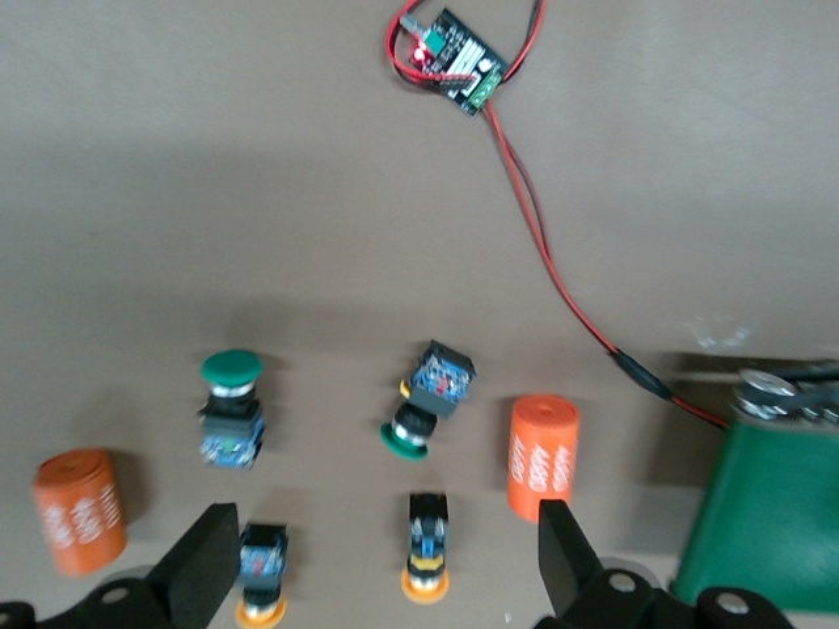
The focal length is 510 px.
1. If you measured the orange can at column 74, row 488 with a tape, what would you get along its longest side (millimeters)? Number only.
89
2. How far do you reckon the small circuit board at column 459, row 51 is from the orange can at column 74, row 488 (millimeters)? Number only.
379
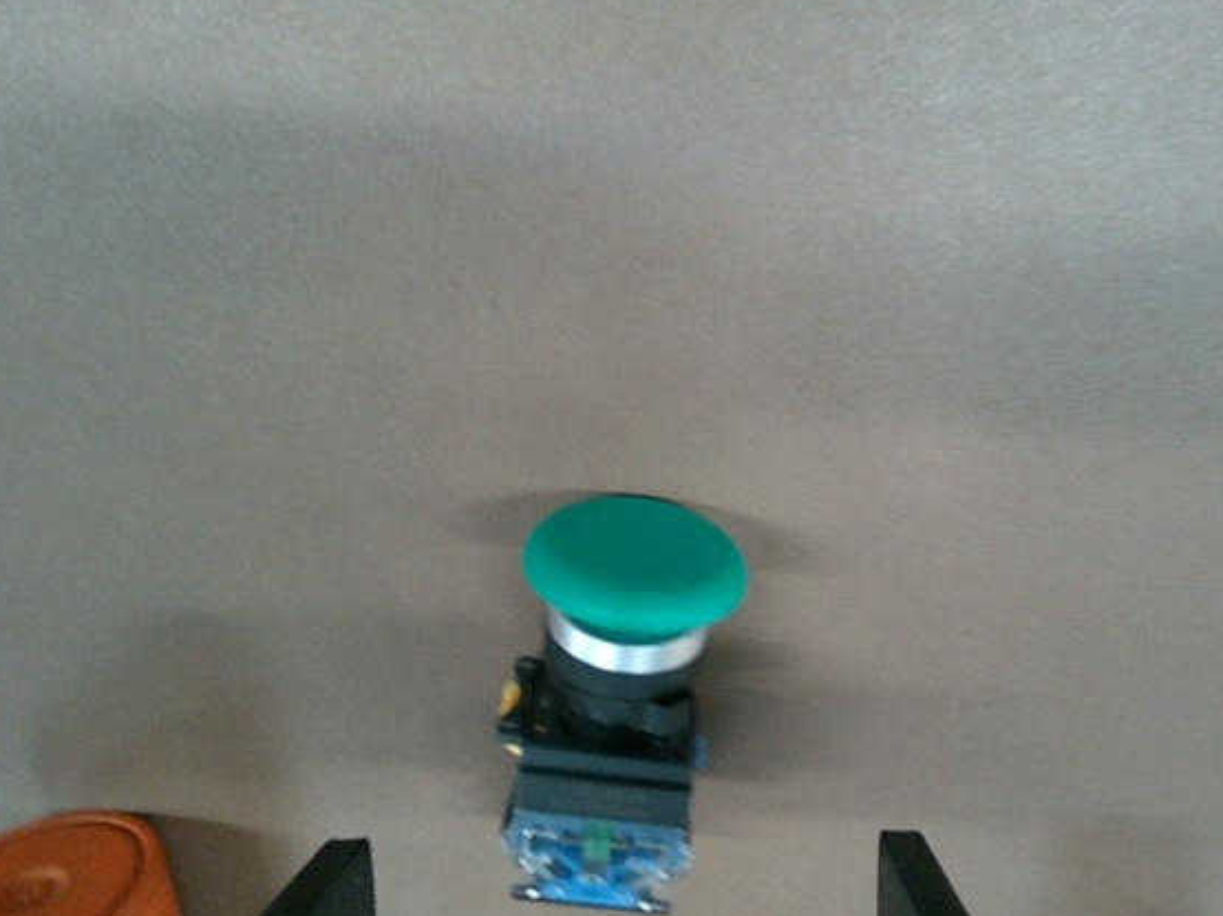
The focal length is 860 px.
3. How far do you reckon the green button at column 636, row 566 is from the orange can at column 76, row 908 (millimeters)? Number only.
139
